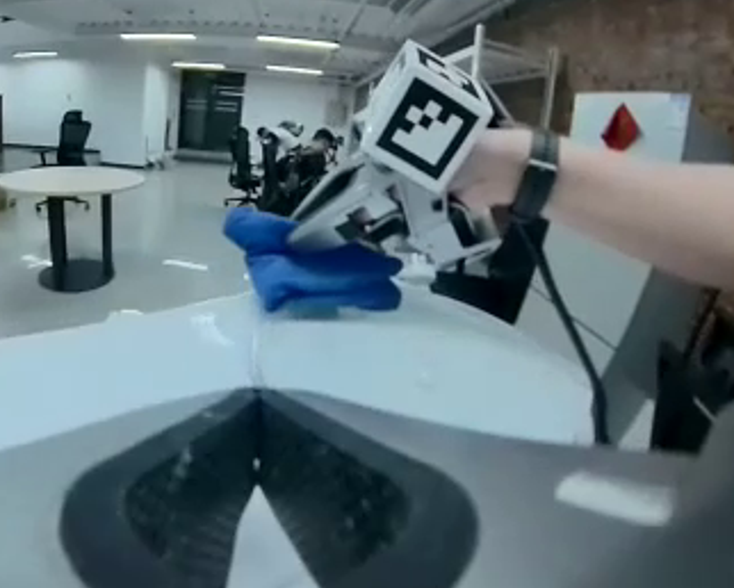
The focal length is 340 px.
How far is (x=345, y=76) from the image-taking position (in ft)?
16.050

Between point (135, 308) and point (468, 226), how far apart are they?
7.043 ft

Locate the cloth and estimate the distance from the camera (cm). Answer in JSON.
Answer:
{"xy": [315, 272], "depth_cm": 29.6}

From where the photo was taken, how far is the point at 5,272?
155.8cm

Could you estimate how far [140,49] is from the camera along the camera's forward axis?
356.3 centimetres

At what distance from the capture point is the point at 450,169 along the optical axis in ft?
0.775

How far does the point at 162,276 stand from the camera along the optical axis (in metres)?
2.248

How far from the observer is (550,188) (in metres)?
0.273

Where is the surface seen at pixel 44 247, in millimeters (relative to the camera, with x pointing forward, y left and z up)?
(2041, 2697, 284)

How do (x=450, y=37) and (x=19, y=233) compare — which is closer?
(x=19, y=233)

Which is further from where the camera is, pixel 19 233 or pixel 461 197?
pixel 19 233

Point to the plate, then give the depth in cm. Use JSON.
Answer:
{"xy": [338, 208], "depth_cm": 27.3}

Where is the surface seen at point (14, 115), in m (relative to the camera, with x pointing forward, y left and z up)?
(3.210, 5.854, 2.934)

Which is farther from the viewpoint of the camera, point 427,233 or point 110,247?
point 110,247

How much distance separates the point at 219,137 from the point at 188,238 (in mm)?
2765

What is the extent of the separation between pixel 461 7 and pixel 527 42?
91.1cm

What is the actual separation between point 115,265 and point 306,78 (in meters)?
4.379

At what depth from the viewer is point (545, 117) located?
206.5 cm

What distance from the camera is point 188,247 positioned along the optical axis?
2.814 metres
